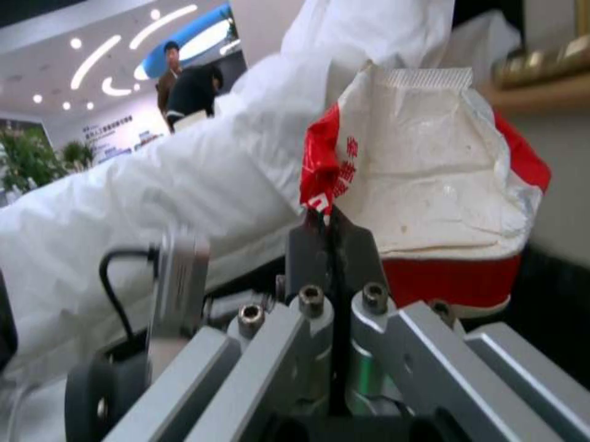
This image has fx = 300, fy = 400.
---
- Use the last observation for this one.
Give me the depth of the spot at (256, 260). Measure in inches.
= 21.1
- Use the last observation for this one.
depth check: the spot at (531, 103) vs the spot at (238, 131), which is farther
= spot at (238, 131)
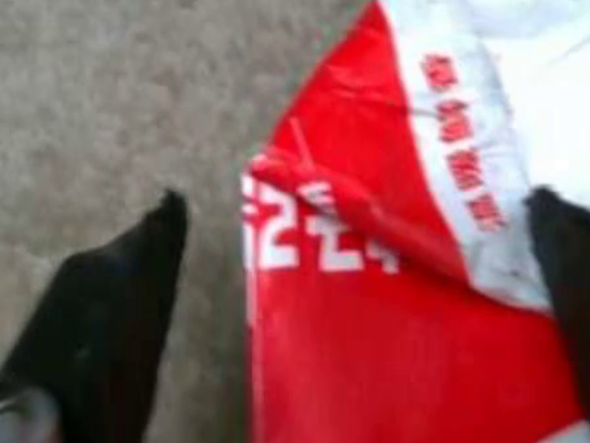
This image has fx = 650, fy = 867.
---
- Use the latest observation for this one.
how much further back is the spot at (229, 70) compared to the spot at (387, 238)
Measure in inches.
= 1.7
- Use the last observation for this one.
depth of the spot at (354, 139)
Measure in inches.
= 5.4
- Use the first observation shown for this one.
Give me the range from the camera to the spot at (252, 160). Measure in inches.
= 19.6
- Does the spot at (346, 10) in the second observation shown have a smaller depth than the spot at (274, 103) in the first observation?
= yep
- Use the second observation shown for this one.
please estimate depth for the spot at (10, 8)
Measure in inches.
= 7.5
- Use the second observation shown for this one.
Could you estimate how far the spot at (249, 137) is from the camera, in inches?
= 6.6
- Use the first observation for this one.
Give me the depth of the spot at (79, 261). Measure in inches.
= 18.0
